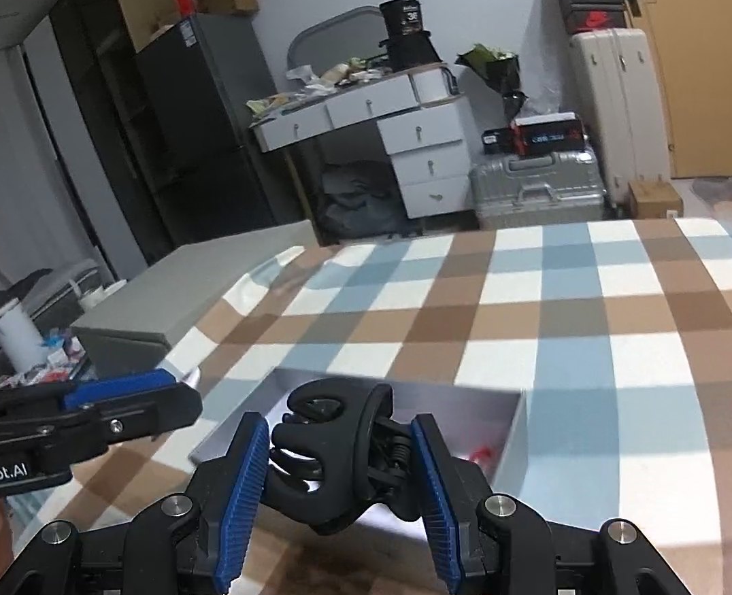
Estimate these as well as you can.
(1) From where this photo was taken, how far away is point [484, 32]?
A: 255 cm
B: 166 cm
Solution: B
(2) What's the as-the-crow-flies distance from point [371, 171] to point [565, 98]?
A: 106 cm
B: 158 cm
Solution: A
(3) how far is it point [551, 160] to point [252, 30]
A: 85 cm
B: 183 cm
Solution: B
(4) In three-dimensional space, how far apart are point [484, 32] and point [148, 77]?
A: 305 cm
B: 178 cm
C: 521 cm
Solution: B
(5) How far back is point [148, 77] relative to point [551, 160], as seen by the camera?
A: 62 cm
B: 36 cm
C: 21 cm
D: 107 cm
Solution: A
